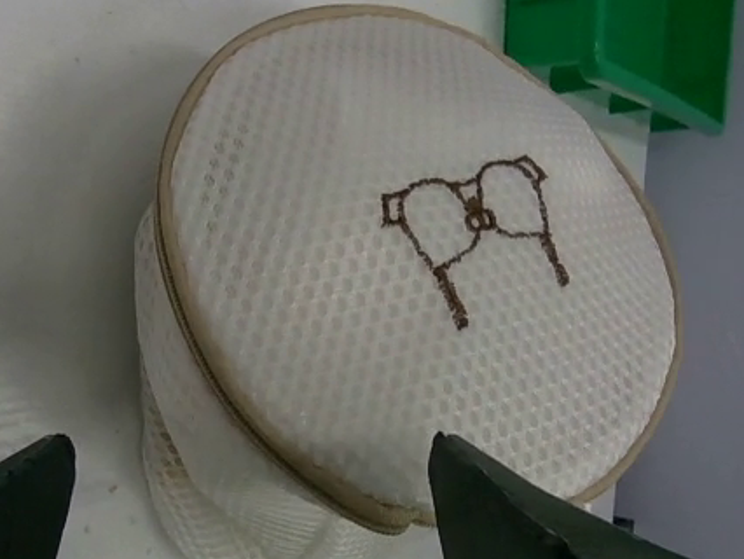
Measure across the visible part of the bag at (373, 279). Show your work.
Physical span ~ 15.9 cm
Opposite edges: (141, 349), (643, 199)
Span in pixels = sqrt((643 - 141)**2 + (349 - 199)**2) = 524 px
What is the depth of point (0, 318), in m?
0.200
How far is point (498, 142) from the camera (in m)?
0.191
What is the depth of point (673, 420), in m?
0.714
